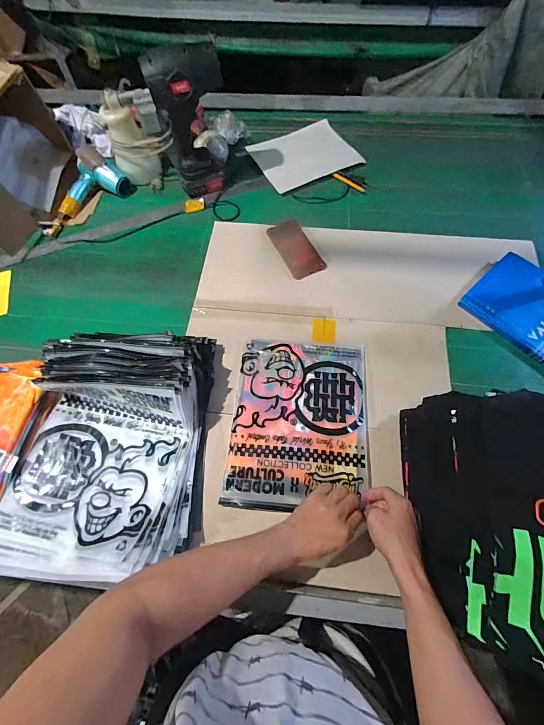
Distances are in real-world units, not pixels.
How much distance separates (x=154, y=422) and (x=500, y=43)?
173.1 cm

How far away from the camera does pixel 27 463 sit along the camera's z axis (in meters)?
0.55

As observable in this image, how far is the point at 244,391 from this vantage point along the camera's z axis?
63.0 centimetres

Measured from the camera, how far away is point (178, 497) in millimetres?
528

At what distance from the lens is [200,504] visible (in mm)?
564

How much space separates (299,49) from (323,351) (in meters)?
1.57

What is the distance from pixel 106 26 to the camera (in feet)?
4.79

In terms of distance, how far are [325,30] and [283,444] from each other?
5.735 ft

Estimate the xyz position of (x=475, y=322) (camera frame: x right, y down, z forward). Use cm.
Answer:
(41.9, -8.2, 67.9)

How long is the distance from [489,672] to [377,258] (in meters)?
1.42

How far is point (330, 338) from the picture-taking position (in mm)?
687

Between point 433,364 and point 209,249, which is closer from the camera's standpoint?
point 433,364

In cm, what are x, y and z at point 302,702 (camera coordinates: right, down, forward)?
(3.1, 35.2, 34.3)

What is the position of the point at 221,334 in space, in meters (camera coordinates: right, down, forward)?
(-0.108, -0.059, 0.700)

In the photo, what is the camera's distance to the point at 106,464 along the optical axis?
56.3 centimetres

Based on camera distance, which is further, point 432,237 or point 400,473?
point 432,237

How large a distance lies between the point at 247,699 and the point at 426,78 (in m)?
1.97

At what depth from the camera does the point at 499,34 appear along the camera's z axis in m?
1.18

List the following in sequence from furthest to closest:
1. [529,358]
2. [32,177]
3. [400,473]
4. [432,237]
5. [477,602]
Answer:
[32,177] → [432,237] → [529,358] → [400,473] → [477,602]

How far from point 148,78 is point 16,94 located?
414mm

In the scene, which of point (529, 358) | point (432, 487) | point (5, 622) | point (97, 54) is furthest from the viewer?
point (97, 54)

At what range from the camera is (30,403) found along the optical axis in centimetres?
57.7
